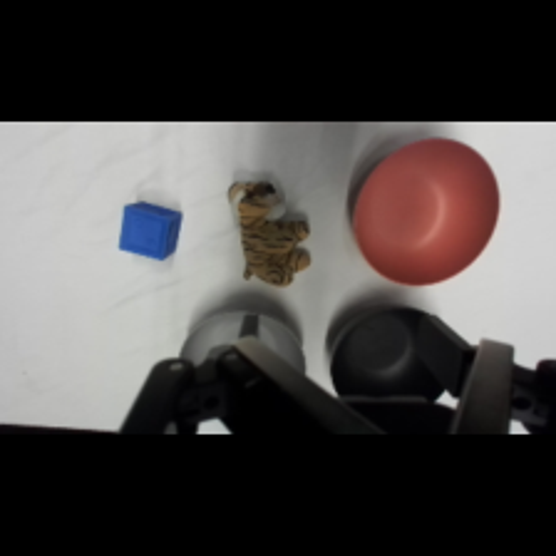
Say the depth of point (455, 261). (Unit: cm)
About 40.1 centimeters.
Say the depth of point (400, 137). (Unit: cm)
About 39.4 centimeters.
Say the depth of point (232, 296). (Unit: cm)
About 44.9 centimeters.
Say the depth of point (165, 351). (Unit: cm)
About 47.2 centimeters.
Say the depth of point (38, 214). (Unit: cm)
About 40.8 centimeters.
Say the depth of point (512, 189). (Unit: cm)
About 41.8 centimeters.
